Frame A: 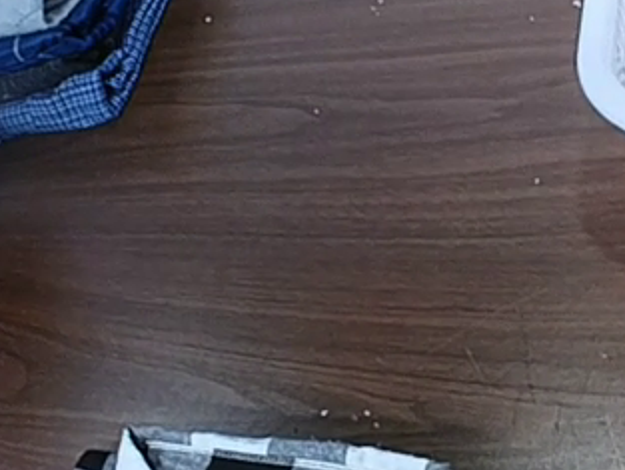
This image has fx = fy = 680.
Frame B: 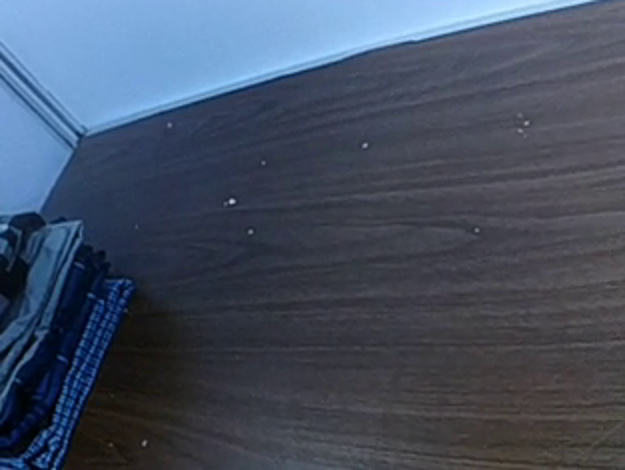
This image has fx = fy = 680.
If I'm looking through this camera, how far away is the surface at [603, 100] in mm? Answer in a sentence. The camera is 464 millimetres from the surface at [603, 100].
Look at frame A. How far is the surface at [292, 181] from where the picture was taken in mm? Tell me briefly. 405 millimetres.
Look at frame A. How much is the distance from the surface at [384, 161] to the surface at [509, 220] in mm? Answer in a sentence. It comes to 85 millimetres.
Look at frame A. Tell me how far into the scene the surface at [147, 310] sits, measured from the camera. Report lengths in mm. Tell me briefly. Roughly 398 millimetres.
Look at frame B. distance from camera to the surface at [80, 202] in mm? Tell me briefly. 799 millimetres from the camera.
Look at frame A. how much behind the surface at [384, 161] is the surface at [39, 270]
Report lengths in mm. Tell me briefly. by 64 millimetres
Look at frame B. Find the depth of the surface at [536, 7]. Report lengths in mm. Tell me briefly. 571 millimetres.
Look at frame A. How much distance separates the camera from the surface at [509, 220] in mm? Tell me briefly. Around 340 millimetres.
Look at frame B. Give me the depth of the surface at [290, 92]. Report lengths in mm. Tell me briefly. About 694 millimetres.
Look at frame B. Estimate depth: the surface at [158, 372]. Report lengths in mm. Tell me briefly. About 540 millimetres from the camera.
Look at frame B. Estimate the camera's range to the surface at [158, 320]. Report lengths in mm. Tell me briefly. Depth: 581 millimetres.
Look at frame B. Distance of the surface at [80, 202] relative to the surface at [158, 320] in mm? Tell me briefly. About 287 millimetres, straight-line.
